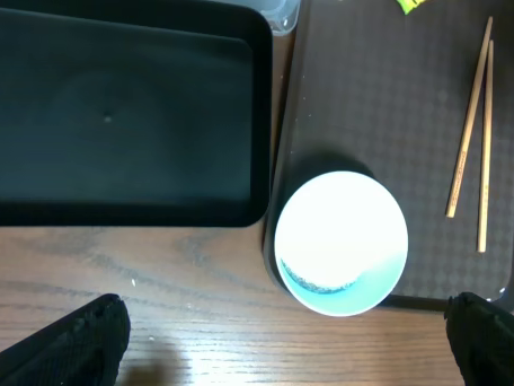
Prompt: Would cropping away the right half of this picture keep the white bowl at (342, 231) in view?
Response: No

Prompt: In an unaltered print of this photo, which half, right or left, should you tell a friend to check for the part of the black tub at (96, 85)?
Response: Left

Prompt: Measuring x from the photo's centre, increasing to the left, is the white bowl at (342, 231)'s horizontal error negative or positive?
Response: Negative

